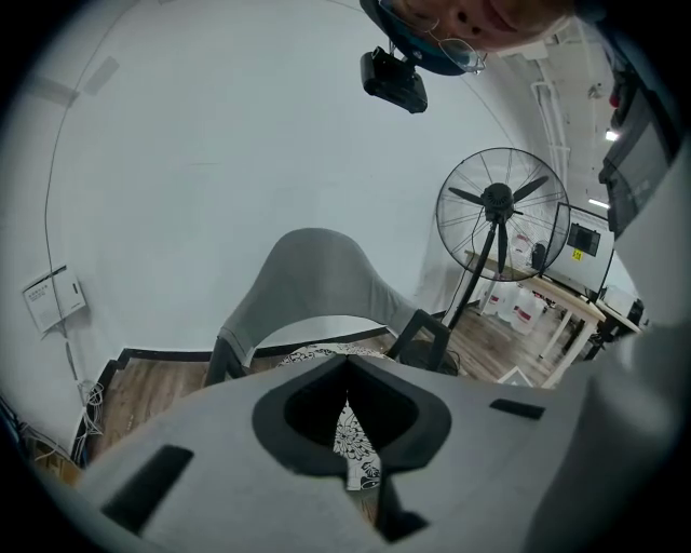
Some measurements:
Tell me the distance from the camera to the chair seen at (313, 275). No need to be exact. Reply in plain English.
I'd say 468 mm.

Range to point (311, 268)? No need to be exact. Reply in plain English.
It's roughly 460 mm from the lens.

Point (410, 174) farther than point (321, 186) by? No need to be exact. Reply in plain English.
About 138 mm.

how far is it the chair seen at (313, 275) to point (410, 174)
No need to be exact. Reply in plain English.
Just about 832 mm.

Report the depth value at point (236, 341). No need to be exact. Reply in plain English.
Estimated at 280 mm.

